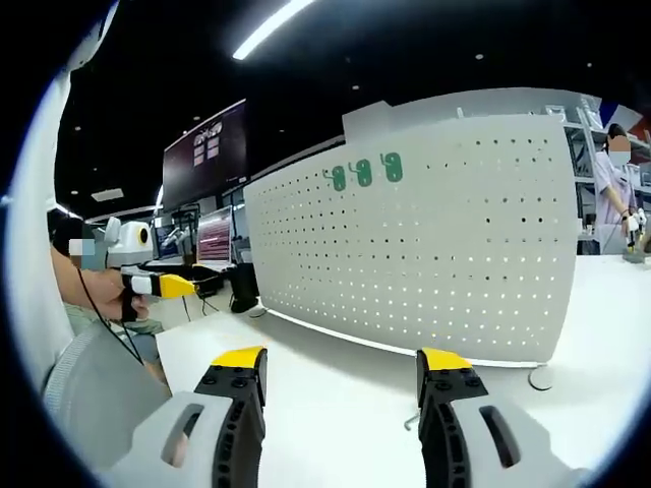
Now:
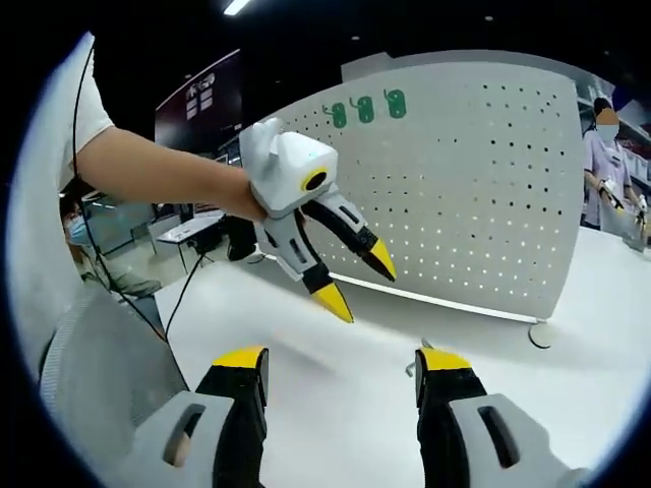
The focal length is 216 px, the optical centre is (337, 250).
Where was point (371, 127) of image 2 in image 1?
[370, 191]
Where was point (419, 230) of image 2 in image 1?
[417, 291]
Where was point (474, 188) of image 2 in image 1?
[469, 248]
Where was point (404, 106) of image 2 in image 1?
[400, 169]
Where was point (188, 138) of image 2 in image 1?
[194, 184]
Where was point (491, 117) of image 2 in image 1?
[485, 174]
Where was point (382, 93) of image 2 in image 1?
[379, 156]
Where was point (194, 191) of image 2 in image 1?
moved
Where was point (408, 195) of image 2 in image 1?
[406, 259]
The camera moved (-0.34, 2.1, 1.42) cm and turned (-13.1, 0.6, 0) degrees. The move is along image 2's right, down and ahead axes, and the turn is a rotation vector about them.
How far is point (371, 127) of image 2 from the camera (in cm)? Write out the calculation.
In image 1: (370, 191)
Lens distortion: too large to triangulate
Estimated depth ≈ 28.3 cm
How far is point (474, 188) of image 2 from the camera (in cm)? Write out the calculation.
In image 1: (469, 248)
Lens distortion: too large to triangulate
Estimated depth ≈ 23.1 cm
